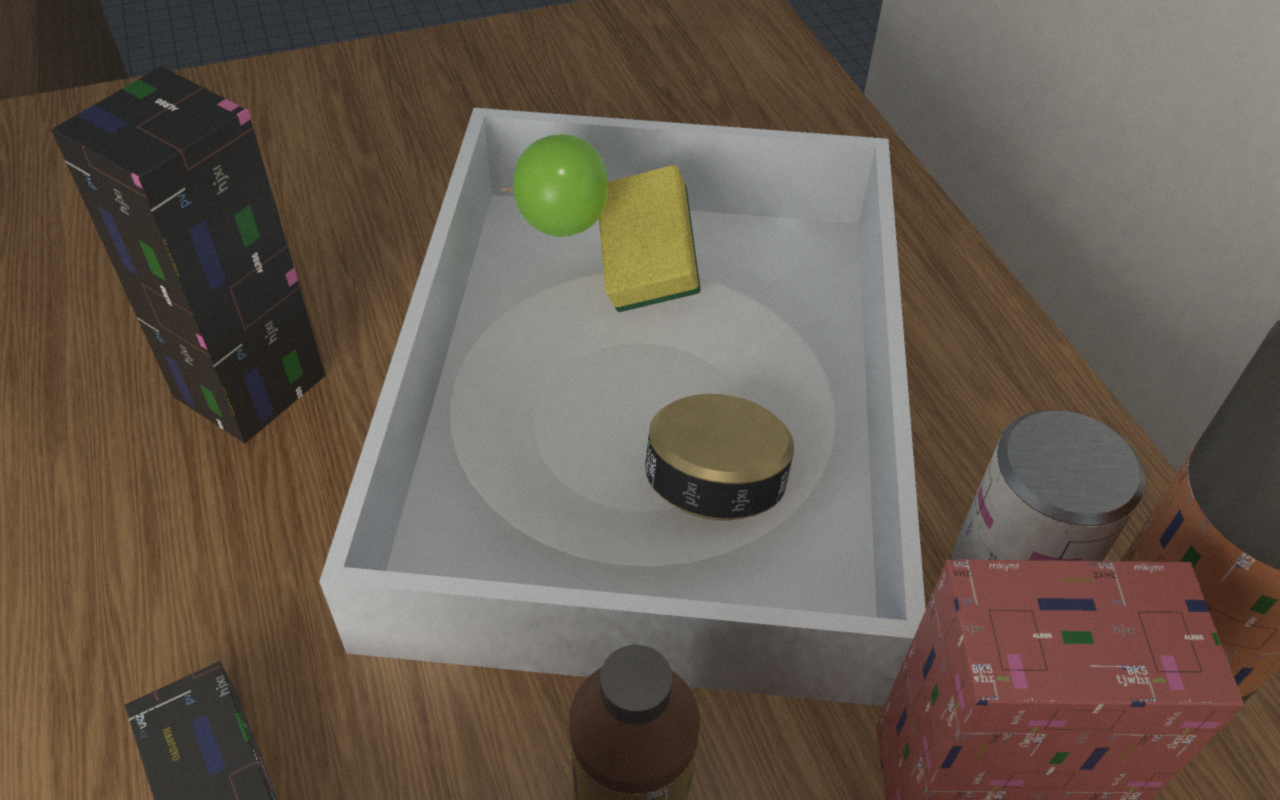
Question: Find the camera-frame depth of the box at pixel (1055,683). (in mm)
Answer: 429

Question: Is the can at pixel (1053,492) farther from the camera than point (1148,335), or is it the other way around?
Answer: point (1148,335)

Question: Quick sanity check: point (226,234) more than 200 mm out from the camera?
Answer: Yes.

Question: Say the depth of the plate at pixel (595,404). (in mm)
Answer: 723

